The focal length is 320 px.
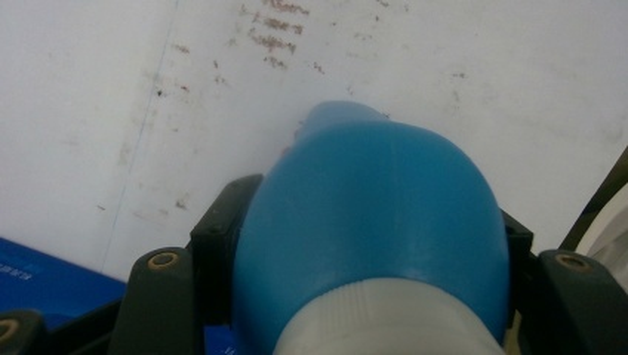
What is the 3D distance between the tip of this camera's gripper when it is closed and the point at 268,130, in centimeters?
11.2

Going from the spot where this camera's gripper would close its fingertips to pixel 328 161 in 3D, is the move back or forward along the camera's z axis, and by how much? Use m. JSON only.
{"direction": "back", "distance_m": 0.040}

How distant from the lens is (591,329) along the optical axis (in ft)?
0.17

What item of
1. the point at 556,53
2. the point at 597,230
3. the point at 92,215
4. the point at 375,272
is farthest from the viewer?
the point at 597,230

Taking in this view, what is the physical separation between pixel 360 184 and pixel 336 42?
0.508 feet

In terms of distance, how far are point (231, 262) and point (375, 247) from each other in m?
0.04

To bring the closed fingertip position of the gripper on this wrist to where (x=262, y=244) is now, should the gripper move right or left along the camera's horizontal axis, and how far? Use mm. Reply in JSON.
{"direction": "left", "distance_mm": 21}

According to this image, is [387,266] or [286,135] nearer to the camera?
[387,266]

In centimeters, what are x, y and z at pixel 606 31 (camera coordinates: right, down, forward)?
(17.7, -8.9, 19.4)

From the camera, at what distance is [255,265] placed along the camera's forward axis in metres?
0.07

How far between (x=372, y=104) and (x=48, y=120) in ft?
0.71

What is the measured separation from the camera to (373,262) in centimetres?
6.2

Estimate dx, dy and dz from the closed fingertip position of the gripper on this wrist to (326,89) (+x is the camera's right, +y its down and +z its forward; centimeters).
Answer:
(-0.2, -6.4, 9.2)

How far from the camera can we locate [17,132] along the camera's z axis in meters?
0.22

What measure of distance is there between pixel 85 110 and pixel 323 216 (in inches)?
8.53

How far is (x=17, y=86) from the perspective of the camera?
0.686ft

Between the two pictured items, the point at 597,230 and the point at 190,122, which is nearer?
the point at 190,122

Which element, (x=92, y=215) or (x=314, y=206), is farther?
(x=92, y=215)

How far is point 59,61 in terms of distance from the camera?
0.671 ft

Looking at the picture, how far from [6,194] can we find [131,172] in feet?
0.31

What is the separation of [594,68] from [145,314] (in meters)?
0.27

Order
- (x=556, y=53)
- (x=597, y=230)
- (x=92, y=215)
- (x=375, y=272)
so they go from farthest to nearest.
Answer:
(x=597, y=230) > (x=92, y=215) > (x=556, y=53) > (x=375, y=272)

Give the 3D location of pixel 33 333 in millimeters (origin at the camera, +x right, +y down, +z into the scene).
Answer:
(-48, 27, 55)

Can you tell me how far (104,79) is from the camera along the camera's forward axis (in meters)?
0.21

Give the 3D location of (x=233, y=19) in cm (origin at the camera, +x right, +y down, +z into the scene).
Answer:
(-5.0, -9.7, 19.7)

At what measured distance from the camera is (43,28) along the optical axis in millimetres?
201

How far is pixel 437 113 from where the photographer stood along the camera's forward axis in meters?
0.21
